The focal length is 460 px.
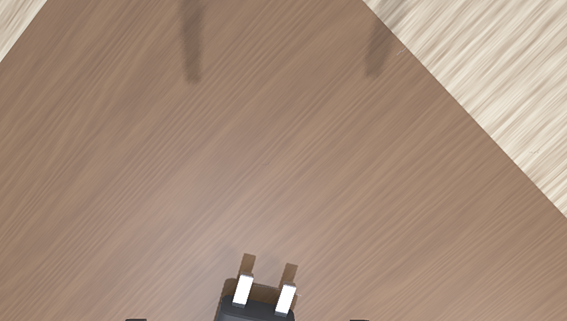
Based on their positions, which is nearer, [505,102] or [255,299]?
[505,102]

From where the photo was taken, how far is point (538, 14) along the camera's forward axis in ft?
0.661

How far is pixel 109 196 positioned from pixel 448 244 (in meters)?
0.170

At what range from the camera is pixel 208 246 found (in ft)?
0.760

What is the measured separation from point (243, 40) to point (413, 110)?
0.275 feet

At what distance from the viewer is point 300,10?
0.645 ft

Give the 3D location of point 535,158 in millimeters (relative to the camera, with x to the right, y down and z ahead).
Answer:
(122, -1, 223)

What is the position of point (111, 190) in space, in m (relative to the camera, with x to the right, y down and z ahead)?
(-0.082, 0.014, 0.220)

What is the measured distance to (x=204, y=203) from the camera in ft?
0.735

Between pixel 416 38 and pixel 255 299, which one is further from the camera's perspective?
pixel 255 299

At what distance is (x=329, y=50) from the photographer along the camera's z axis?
20.3cm

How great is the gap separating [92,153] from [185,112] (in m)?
0.048

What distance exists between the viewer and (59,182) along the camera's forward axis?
217 millimetres

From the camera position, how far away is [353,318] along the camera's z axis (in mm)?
249

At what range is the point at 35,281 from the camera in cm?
23.4

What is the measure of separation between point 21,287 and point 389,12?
0.732 feet

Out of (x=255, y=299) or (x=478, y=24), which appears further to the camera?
(x=255, y=299)

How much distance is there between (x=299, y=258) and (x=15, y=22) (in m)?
0.167

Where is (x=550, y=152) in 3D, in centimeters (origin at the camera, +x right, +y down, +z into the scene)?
(12.9, -0.4, 22.3)

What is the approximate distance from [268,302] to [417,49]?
14.6cm

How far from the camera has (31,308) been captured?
0.239 meters
